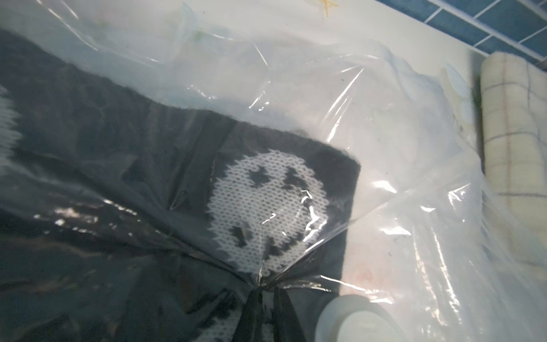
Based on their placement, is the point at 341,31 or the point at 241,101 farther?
the point at 341,31

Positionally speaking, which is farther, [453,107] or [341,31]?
[453,107]

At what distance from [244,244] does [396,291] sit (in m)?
0.159

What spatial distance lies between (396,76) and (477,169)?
147 millimetres

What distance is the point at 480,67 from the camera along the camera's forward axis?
0.287m

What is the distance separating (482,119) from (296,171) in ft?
1.080

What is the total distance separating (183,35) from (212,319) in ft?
0.591

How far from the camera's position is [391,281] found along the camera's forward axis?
0.171m

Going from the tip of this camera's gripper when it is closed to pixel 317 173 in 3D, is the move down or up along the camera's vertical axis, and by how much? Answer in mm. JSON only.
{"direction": "up", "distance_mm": 55}

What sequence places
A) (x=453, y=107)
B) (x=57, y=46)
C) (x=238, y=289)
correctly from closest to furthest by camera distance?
(x=238, y=289) → (x=57, y=46) → (x=453, y=107)

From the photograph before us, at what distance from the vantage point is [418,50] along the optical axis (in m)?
0.246

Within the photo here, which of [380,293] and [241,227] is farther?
[380,293]

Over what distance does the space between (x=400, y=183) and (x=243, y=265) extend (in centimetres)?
18.0

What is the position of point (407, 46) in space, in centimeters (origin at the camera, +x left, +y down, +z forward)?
(-17.6, -16.1, 24.0)

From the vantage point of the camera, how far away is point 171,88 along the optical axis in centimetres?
13.7

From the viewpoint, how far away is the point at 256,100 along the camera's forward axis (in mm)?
158

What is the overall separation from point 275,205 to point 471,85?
35.8 cm

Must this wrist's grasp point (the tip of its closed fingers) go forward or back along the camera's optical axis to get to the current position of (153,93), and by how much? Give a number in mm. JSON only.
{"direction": "forward", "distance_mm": 37}

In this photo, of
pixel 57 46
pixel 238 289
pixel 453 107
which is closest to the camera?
pixel 238 289

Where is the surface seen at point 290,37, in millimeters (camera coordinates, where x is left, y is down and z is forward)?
(-22, -129, 181)

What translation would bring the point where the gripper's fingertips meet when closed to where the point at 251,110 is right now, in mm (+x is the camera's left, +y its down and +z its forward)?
(13, -106, 60)

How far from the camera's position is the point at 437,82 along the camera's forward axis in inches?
9.73

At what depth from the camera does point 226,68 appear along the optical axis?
155mm

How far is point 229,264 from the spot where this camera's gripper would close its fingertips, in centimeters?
2.3

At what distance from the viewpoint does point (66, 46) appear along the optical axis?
120 mm

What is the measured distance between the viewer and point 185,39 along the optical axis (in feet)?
0.484

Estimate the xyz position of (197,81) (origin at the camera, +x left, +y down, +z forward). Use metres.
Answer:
(0.053, -0.072, 0.145)
